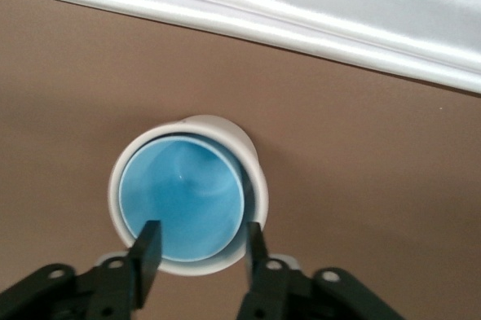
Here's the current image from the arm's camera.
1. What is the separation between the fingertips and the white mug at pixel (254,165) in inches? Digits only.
2.1
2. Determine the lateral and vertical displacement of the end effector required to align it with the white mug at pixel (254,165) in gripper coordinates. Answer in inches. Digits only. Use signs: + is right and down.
(1.1, -1.5)
